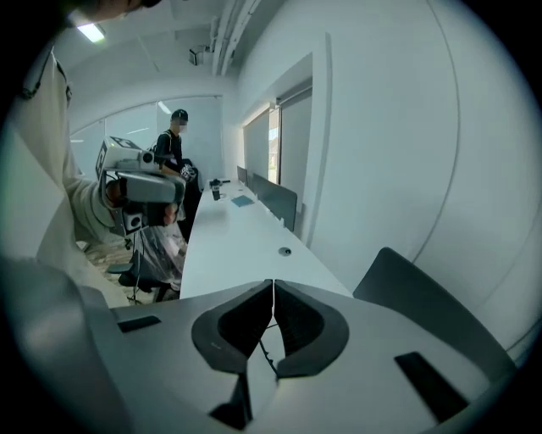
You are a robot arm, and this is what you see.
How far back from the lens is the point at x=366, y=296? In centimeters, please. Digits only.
31.9
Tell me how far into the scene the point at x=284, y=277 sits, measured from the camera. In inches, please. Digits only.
19.2
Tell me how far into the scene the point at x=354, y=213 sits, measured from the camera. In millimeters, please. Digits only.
452
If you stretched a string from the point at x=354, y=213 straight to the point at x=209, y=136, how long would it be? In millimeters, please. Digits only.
2667
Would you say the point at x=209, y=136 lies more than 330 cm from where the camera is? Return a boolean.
False
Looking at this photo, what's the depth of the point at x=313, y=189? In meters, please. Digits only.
0.624
